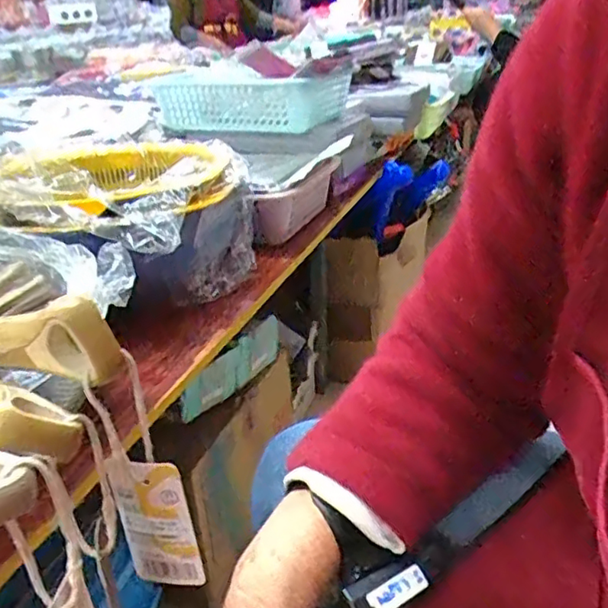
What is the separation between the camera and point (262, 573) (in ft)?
1.03

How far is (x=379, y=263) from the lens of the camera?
1215 millimetres

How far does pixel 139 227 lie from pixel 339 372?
772 millimetres

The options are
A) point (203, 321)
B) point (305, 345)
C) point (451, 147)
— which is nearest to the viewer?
point (203, 321)

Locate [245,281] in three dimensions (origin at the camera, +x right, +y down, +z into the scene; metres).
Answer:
(-0.066, -0.026, 0.678)

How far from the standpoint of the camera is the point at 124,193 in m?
0.52

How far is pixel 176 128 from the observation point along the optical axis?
0.94 m

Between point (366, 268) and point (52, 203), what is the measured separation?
754 mm

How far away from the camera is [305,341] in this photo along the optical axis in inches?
43.56

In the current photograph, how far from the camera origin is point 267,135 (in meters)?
0.88

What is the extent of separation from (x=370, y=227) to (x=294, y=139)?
1.133ft

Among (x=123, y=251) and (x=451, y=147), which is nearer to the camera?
(x=123, y=251)

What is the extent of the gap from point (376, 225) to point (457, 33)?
4.938 feet

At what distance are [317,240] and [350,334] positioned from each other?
436mm

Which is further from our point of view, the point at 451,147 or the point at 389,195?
the point at 451,147

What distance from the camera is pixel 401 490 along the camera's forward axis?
36.8 cm

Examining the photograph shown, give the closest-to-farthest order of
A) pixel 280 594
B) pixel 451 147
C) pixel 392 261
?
1. pixel 280 594
2. pixel 392 261
3. pixel 451 147

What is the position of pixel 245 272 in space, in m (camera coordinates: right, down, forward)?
(-0.066, -0.036, 0.672)

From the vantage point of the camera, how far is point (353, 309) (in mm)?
1197

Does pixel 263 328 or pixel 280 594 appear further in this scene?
pixel 263 328

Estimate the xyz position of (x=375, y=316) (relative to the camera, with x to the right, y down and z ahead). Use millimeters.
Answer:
(149, 26, 1242)

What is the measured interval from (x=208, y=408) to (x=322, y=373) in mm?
436

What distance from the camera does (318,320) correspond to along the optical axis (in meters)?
1.13
